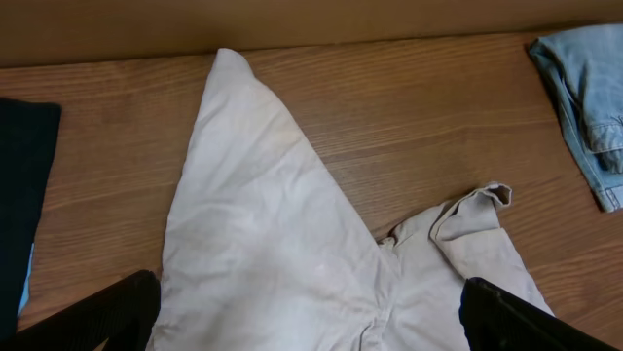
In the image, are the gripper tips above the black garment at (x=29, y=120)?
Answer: No
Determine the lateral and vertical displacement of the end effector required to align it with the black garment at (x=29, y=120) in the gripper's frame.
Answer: Left: 12.2 in, then down: 1.0 in
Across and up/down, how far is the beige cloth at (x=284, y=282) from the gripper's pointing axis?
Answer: Left: 1.3 in, then down: 8.0 in
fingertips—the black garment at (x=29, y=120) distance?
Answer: Roughly 16.1 in
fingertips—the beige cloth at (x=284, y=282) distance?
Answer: Roughly 11.5 in
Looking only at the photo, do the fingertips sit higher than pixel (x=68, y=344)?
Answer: Yes
